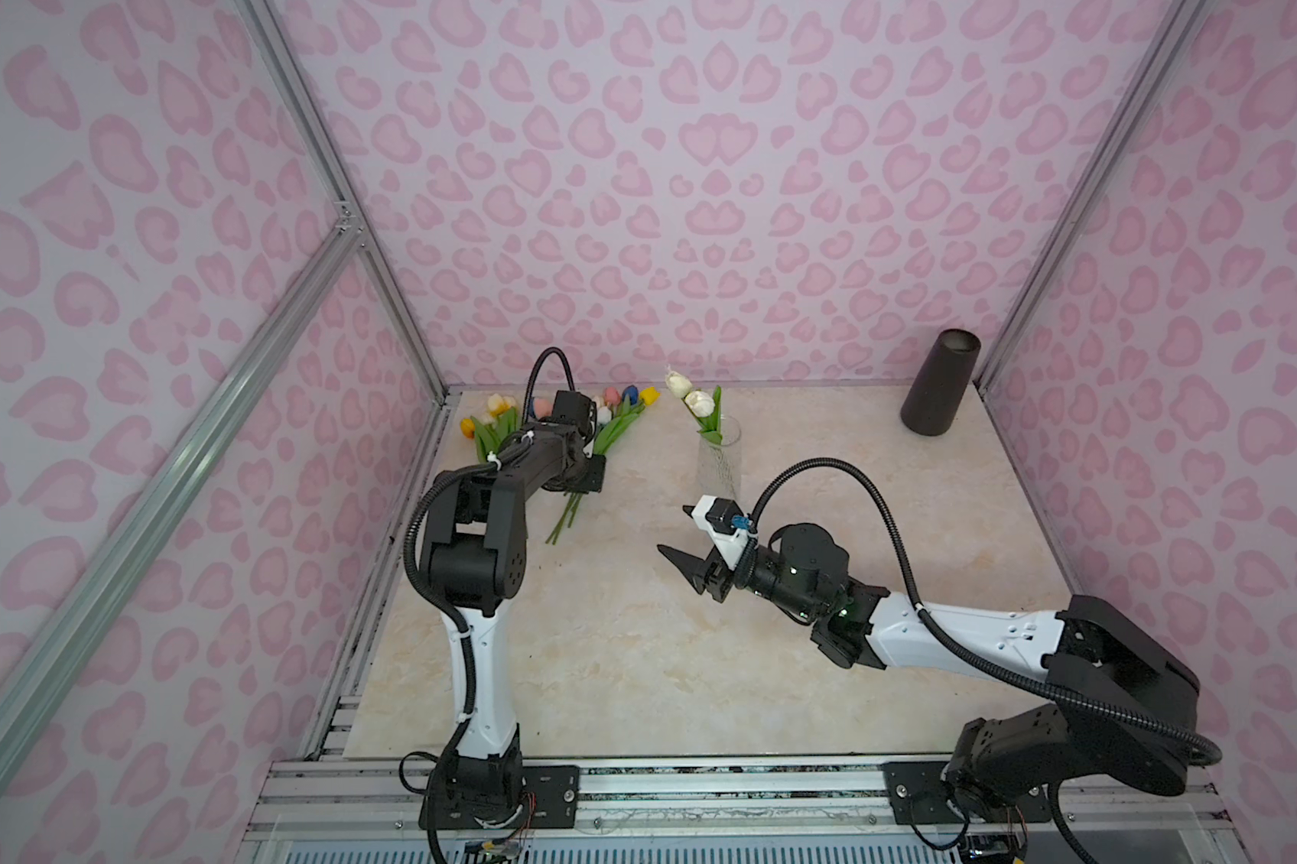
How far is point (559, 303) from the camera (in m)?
1.107
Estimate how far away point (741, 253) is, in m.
1.030
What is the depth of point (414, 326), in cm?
111.2
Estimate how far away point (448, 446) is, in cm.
113.8
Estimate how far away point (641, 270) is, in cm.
105.1
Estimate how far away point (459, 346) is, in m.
1.171
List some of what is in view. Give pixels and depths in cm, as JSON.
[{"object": "diagonal aluminium frame bar", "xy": [269, 332], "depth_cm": 74.6}, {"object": "black tapered vase", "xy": [934, 398], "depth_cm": 110.0}, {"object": "yellow tulip", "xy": [646, 398], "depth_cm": 117.6}]
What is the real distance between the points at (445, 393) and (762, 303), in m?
0.701
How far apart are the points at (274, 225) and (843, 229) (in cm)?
87.0
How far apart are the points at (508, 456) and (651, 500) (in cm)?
41.8
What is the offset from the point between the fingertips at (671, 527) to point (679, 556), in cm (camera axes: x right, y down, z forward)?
1.0, 2.7, -5.1
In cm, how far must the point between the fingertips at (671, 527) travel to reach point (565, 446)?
18.2
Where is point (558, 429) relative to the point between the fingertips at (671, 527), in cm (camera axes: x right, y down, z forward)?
-15.5, -12.9, 3.1
